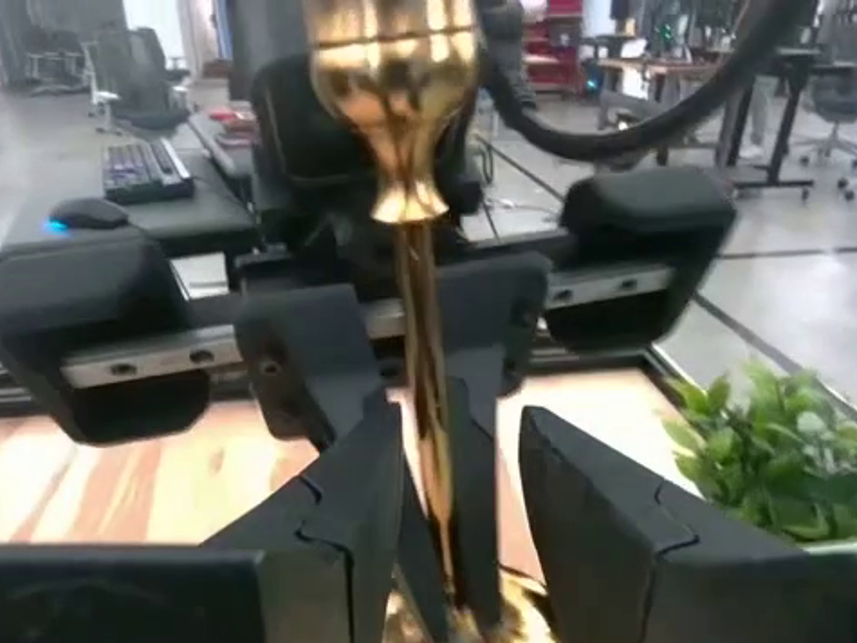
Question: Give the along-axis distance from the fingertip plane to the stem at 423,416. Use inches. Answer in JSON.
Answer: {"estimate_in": 0.4}

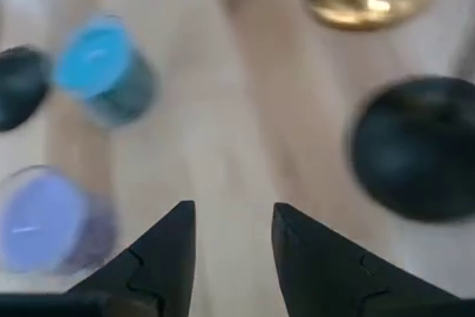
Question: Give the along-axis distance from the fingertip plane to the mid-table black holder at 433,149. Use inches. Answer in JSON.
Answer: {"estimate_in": 1.9}

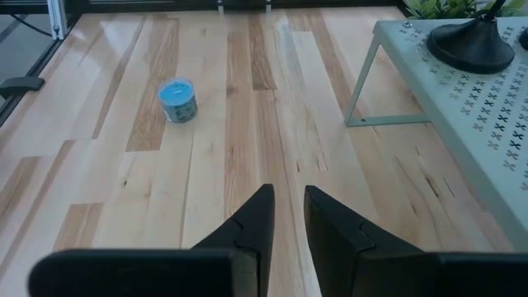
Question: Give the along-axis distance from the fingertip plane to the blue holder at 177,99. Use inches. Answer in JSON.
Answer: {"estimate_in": 10.7}

